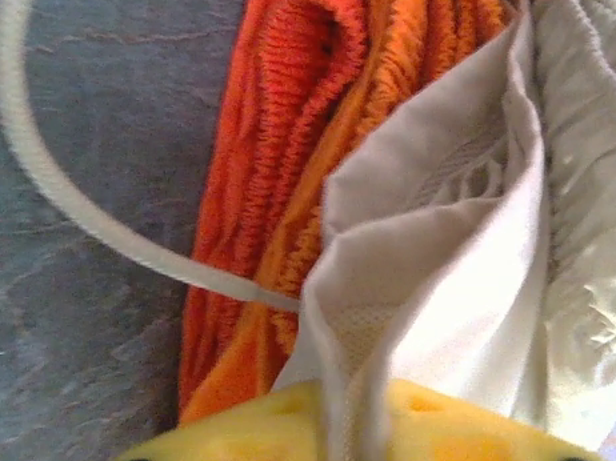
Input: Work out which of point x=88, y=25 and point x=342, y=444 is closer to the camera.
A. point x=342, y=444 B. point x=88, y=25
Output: A
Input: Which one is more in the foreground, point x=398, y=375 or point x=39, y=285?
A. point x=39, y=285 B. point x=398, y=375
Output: B
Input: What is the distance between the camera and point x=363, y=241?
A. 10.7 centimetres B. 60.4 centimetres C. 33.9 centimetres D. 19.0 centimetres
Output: A
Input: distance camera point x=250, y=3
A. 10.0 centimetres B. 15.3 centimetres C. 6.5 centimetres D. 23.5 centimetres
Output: B
